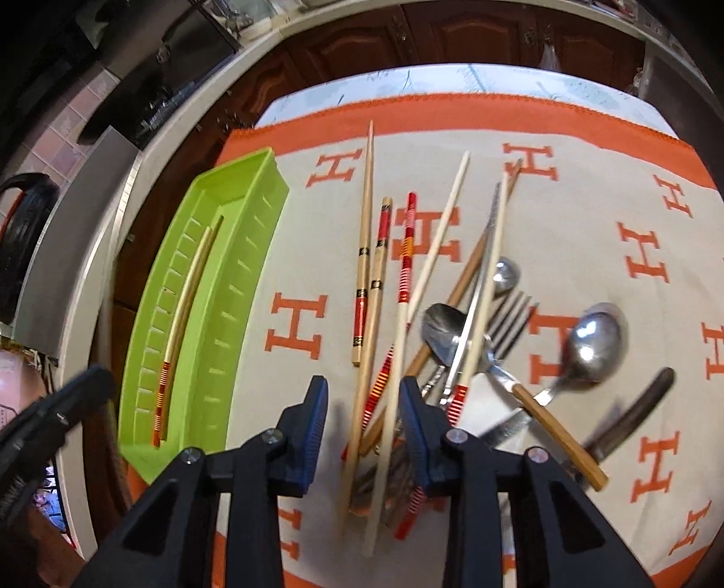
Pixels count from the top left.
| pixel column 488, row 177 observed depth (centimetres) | 17.8 |
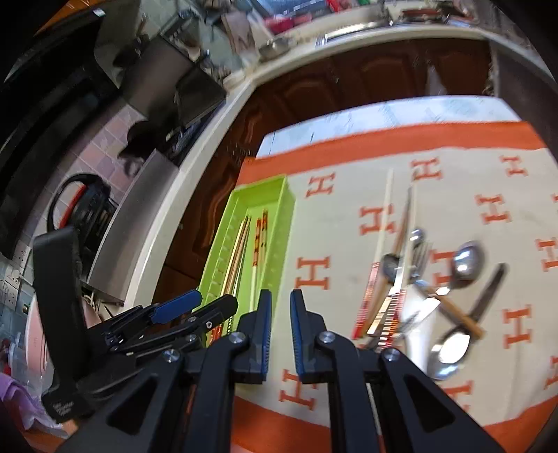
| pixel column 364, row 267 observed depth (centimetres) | 23.8 |
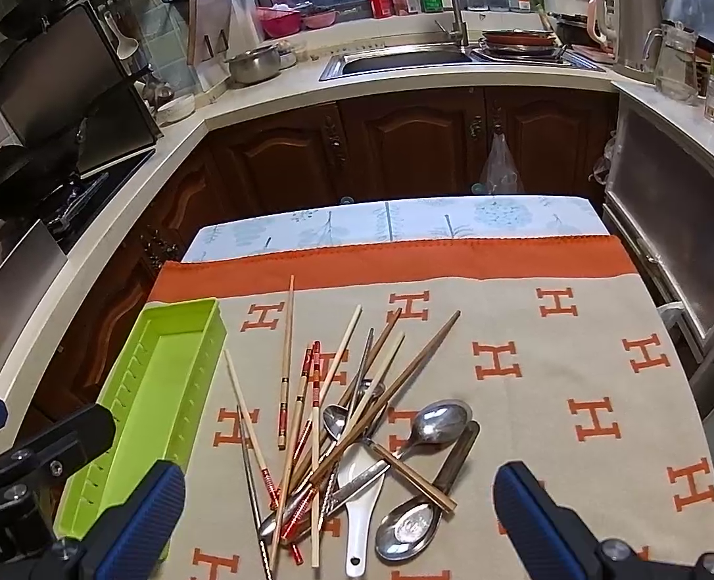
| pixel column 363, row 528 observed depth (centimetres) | 26.5 |
